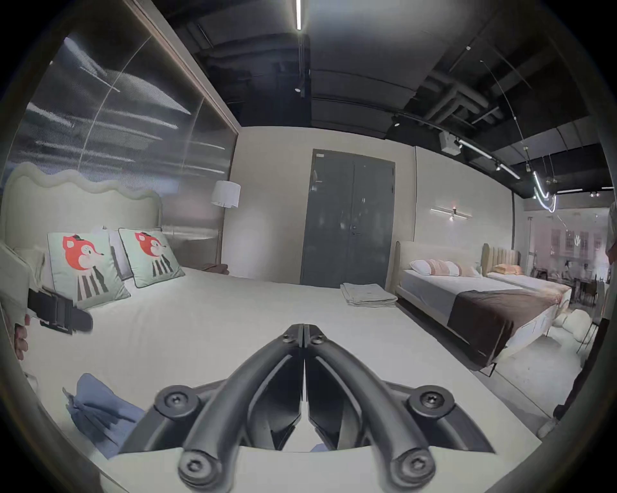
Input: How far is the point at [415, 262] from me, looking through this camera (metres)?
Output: 2.470
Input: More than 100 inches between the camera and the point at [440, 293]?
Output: nope
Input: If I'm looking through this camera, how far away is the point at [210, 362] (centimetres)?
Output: 38.5
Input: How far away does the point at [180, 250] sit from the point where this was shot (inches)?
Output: 70.0
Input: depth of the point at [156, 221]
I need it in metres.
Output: 1.275
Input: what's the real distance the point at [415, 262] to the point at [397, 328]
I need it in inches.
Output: 85.4
